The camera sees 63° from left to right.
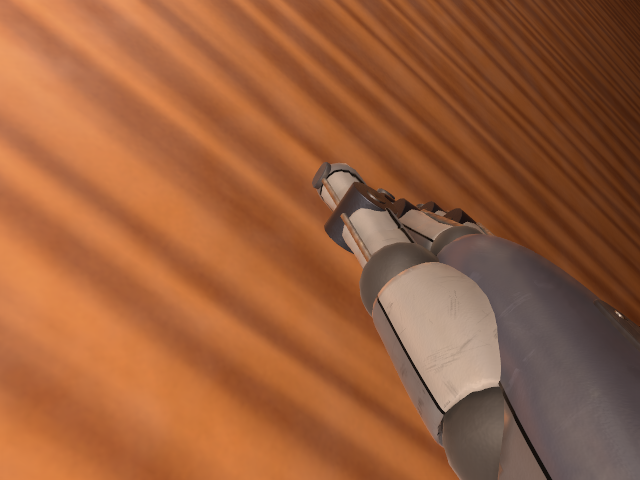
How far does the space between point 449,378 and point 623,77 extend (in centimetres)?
122.1

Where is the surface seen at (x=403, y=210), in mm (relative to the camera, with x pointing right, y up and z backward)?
(29, 10, -180)

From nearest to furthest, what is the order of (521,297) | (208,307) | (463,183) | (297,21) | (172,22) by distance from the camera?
1. (521,297)
2. (208,307)
3. (172,22)
4. (297,21)
5. (463,183)

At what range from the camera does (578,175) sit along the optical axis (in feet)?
2.298

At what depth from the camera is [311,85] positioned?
0.442 meters

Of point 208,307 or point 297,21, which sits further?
point 297,21

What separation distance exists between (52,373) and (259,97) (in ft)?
0.810

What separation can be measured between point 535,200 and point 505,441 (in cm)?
55.7

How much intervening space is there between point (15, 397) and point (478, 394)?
0.680 feet

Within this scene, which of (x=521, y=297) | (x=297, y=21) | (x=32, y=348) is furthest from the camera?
(x=297, y=21)

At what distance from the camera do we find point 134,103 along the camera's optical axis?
12.83 inches

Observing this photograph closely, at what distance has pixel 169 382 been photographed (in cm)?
26.1

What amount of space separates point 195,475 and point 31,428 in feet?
0.252

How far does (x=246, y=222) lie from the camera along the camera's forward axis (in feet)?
1.100

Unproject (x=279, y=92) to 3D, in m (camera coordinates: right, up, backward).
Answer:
(-0.032, 0.118, -0.413)

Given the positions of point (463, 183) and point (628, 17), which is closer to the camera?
point (463, 183)

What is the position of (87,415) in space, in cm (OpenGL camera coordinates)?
(-10.5, -7.9, -23.4)

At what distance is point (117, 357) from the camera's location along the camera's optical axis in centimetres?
25.2

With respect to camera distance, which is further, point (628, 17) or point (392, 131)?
point (628, 17)

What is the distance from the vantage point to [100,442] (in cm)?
23.2

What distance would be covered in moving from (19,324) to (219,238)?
0.119 m

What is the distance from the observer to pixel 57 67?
30.5 cm

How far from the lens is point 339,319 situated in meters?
0.344
